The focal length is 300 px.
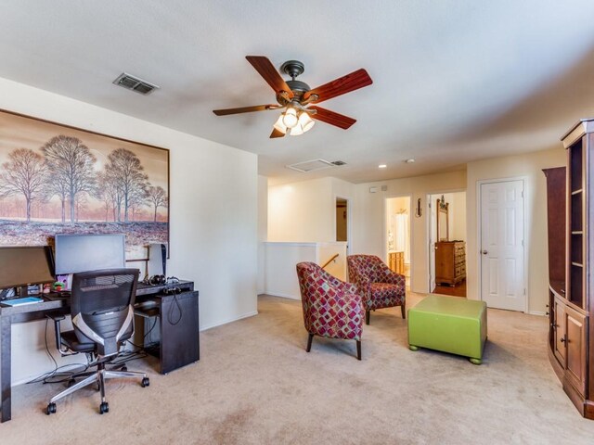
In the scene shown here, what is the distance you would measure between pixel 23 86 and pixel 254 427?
10.6 feet

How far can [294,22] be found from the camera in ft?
5.83

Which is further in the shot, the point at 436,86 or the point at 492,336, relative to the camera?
the point at 492,336

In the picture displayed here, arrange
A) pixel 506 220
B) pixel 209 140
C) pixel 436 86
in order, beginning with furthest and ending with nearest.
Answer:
pixel 506 220 > pixel 209 140 > pixel 436 86

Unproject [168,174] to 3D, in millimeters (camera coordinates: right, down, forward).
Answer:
(-1495, -556, 3502)

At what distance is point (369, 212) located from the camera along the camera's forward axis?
6965 mm

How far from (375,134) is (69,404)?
3880 millimetres

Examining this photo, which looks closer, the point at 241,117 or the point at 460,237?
the point at 241,117

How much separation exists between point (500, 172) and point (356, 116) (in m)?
3.16

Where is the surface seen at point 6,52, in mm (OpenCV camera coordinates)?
(-1994, -1171, 2070)

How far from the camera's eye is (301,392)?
2340 mm

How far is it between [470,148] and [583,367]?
310cm

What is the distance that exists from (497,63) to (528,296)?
156 inches

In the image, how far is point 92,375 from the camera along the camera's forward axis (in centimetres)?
232

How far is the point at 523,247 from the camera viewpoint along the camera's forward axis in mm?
4668

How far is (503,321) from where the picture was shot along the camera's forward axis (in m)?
4.17

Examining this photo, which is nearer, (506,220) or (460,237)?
(506,220)

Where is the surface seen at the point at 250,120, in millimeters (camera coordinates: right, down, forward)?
(-507, -1099, 3258)

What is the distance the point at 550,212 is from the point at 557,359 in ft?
4.87

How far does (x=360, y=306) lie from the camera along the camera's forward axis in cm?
303

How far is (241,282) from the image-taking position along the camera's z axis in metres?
4.40

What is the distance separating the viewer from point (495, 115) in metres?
3.12

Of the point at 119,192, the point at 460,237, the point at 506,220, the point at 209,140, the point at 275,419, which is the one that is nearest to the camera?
the point at 275,419
